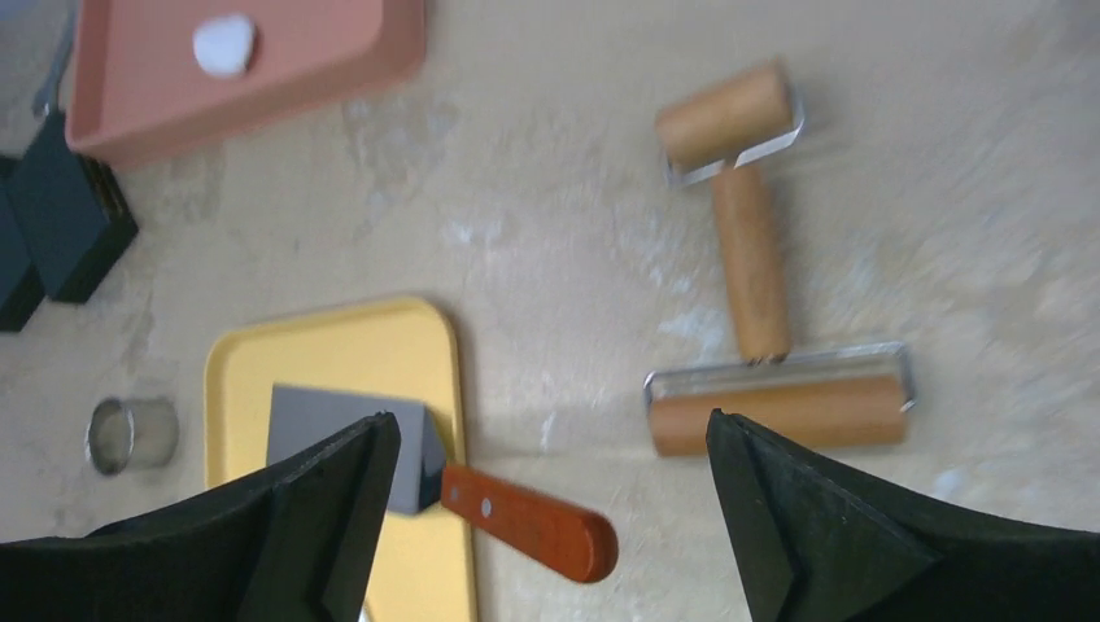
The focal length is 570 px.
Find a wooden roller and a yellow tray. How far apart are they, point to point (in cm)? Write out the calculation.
Wooden roller: at (834, 414), depth ≈ 22.9 cm
Yellow tray: at (372, 349), depth ≈ 36.6 cm
Difference across the image ≈ 23.5 cm
Depth difference = 36.6 - 22.9 = 13.7 cm
Straight-line distance = √(difference across the image² + depth difference²) = √(23.5² + 13.7²) = 27.2 cm
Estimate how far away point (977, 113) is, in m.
0.243
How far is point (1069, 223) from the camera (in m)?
0.226
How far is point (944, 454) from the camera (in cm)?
23.7
